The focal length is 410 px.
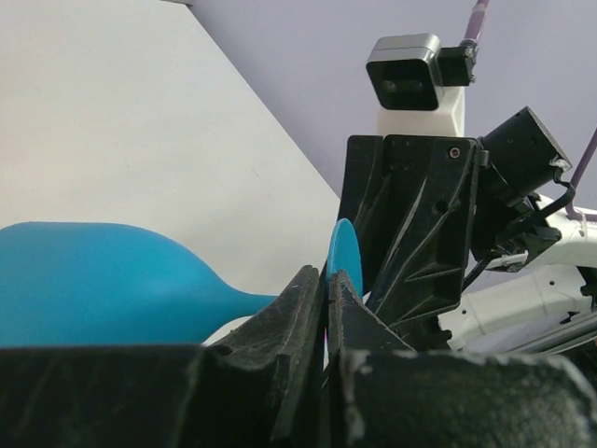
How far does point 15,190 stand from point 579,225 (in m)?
0.568

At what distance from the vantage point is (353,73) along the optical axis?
80.6cm

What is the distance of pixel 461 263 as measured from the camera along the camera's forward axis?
9.15 inches

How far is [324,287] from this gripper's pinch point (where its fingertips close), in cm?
2.6

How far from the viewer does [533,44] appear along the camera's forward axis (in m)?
0.651

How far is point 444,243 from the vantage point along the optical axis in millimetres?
233

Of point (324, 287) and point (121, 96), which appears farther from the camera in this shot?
point (121, 96)

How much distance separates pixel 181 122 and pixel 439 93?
0.505 metres

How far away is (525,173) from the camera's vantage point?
27.3cm

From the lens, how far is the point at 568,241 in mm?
366

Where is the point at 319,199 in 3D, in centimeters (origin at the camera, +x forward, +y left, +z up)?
(81.8, -4.4, 5.0)

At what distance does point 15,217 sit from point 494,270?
45.9 centimetres

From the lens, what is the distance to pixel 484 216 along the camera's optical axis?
0.315m

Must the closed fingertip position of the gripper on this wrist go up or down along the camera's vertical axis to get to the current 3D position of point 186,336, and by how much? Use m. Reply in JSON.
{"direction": "down", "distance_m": 0.031}

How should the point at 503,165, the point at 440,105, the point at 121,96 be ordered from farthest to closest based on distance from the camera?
the point at 121,96 > the point at 503,165 > the point at 440,105

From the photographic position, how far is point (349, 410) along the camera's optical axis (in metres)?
0.031

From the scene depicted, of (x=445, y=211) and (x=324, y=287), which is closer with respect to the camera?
(x=324, y=287)

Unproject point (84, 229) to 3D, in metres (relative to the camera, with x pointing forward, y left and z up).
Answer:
(0.200, 0.099, -0.002)

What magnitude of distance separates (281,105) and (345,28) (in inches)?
8.34

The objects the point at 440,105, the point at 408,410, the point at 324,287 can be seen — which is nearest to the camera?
the point at 408,410

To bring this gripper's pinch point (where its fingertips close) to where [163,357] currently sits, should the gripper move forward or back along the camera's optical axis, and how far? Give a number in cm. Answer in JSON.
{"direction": "back", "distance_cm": 11.4}

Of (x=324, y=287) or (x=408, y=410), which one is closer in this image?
(x=408, y=410)

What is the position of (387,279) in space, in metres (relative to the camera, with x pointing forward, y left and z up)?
(0.208, -0.047, -0.029)

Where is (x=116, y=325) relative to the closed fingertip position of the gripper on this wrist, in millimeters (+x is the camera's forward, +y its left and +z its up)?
(22, 84, -23)

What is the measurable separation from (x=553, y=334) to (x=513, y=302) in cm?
37.4

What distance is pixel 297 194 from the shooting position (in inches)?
30.46

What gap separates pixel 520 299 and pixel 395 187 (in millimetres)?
365
